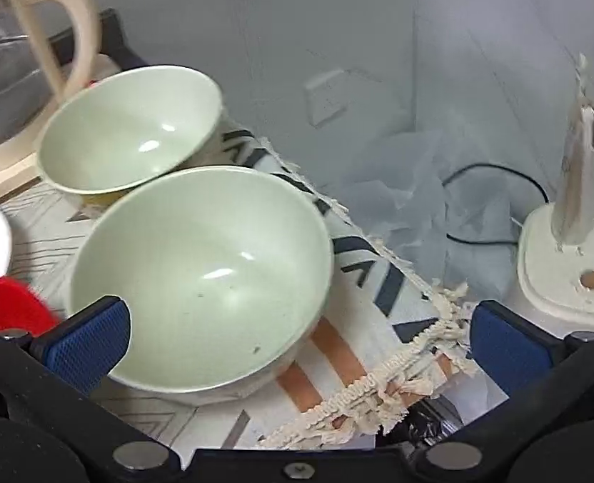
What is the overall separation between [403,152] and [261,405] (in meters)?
0.798

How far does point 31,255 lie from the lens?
39.6cm

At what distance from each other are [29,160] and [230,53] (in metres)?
0.400

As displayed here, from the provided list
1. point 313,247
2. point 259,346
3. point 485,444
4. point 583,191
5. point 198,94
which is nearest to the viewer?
point 485,444

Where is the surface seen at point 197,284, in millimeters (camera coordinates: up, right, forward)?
(-30, -67, 356)

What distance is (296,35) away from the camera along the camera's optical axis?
801 mm

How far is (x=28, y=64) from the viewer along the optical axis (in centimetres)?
40.7

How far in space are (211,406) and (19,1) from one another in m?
0.359

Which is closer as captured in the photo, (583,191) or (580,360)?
(580,360)

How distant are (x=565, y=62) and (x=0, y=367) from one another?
0.856 metres

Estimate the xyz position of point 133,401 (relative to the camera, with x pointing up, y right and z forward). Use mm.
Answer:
(-102, -101, 311)

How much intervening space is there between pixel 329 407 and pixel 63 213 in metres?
0.275

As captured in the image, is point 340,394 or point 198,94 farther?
point 198,94

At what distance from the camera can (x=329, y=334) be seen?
0.328 metres

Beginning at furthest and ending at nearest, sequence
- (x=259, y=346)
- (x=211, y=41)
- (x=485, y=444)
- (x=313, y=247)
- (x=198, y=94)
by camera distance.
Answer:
(x=211, y=41), (x=198, y=94), (x=259, y=346), (x=313, y=247), (x=485, y=444)

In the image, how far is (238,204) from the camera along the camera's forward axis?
0.333 meters

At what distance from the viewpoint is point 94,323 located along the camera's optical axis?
4.43 inches

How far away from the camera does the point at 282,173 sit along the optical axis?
0.419 metres

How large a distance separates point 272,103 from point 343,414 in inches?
25.43

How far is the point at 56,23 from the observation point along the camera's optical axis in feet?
1.812

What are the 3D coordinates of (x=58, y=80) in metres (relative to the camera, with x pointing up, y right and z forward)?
(0.147, -0.227, 0.449)

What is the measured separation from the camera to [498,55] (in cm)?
83.5

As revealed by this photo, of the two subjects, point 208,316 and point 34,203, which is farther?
point 34,203
